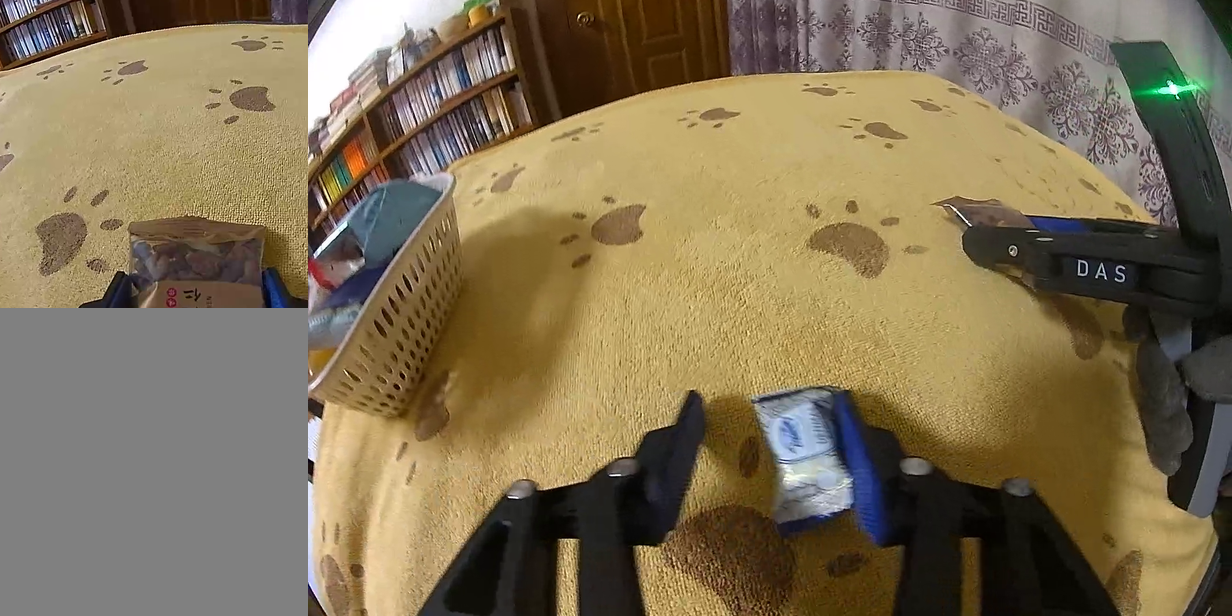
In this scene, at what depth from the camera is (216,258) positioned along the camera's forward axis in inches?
4.21

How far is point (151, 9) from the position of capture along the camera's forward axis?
150.4cm

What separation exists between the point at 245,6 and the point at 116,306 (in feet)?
5.338

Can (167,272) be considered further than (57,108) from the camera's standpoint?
No

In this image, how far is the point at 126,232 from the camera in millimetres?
153

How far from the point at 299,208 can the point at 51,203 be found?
15.9 centimetres

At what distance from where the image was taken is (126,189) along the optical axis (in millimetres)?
179

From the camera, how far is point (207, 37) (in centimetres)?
37.4

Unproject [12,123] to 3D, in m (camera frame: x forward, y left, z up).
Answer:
(0.318, 0.174, 0.043)

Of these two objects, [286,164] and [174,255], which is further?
[286,164]

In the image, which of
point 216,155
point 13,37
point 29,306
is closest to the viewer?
point 29,306

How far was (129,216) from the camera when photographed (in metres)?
0.161

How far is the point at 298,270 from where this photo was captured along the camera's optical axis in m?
0.108

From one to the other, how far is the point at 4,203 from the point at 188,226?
0.529 ft

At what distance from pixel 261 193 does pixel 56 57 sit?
47.0 centimetres

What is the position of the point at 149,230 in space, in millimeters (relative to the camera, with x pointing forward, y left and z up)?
(127, 3, -35)

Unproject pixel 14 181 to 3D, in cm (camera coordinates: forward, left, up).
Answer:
(22.5, 12.1, -1.9)

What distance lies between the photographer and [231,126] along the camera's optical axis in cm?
20.2

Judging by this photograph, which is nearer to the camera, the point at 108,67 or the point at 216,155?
the point at 216,155

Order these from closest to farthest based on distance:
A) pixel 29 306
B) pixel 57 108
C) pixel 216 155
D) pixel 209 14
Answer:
1. pixel 29 306
2. pixel 216 155
3. pixel 57 108
4. pixel 209 14

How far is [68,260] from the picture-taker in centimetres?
14.8

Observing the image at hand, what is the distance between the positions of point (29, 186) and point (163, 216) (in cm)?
12.2

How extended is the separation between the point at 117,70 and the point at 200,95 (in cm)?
14.4
